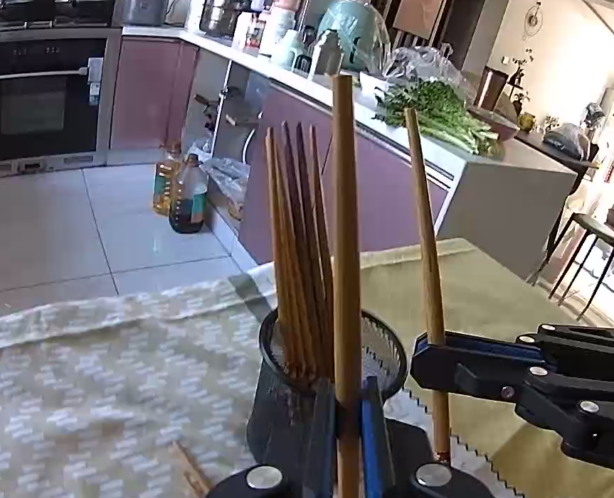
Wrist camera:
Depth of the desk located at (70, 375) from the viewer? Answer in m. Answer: About 0.286 m.
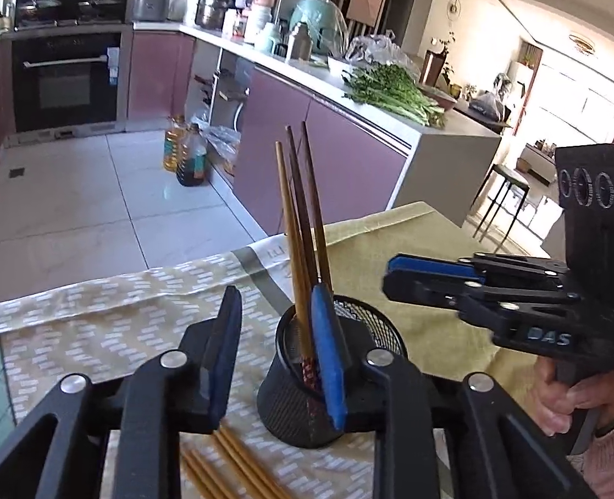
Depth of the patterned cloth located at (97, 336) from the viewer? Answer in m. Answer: About 0.248 m.
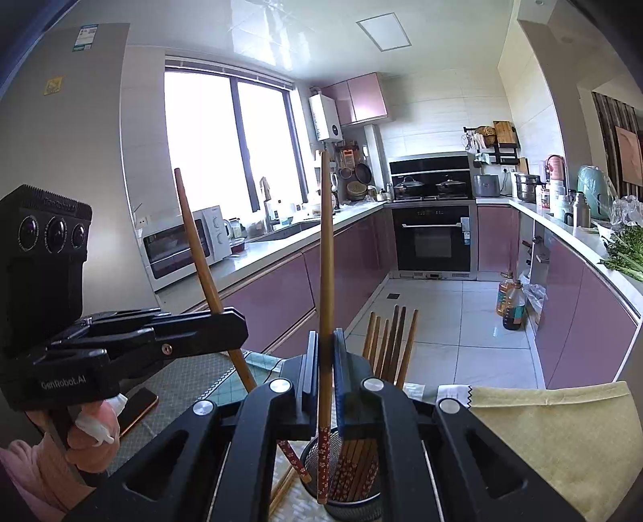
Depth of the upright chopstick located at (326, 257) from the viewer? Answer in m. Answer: About 0.134 m.
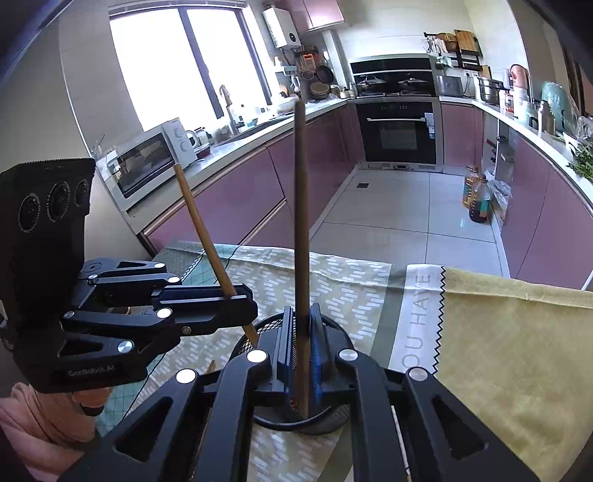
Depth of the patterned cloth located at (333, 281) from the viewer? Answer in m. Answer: About 0.302 m.
